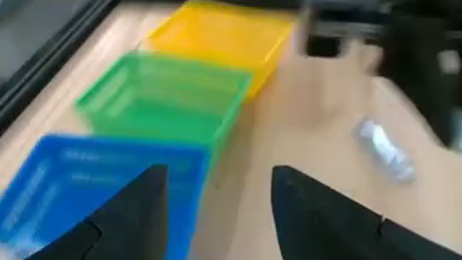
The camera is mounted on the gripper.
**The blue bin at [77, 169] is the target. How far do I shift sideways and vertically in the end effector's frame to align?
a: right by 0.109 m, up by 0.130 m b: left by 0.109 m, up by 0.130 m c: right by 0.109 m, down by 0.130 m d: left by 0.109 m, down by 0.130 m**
d

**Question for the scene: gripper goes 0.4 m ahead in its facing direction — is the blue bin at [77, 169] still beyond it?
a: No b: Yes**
a

